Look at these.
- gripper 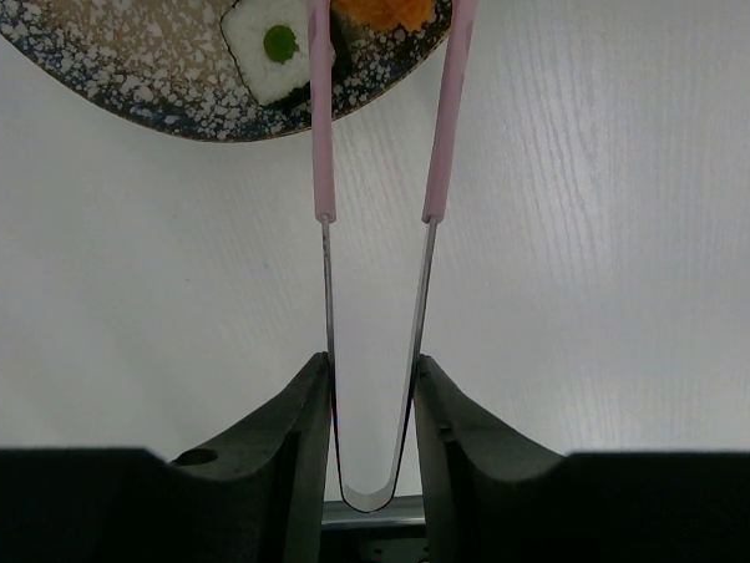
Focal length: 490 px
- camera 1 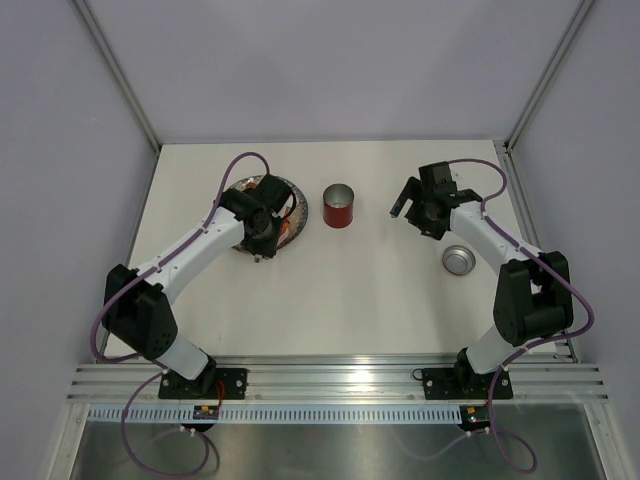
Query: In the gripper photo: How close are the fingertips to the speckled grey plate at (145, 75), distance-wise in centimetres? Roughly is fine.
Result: 18 centimeters
